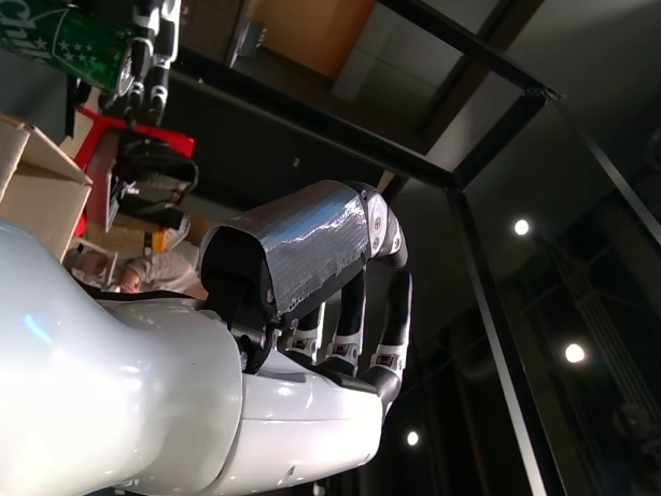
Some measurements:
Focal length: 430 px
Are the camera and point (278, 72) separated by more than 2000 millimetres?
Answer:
yes
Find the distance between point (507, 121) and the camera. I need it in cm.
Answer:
It's about 88.0 centimetres away.
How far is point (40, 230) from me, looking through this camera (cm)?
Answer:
Around 45.6 centimetres.
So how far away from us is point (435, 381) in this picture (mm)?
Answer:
Estimated at 4554 millimetres.
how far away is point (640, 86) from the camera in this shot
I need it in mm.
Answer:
Somewhere near 2665 millimetres.
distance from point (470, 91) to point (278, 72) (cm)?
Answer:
Around 130.0 centimetres, point to point.
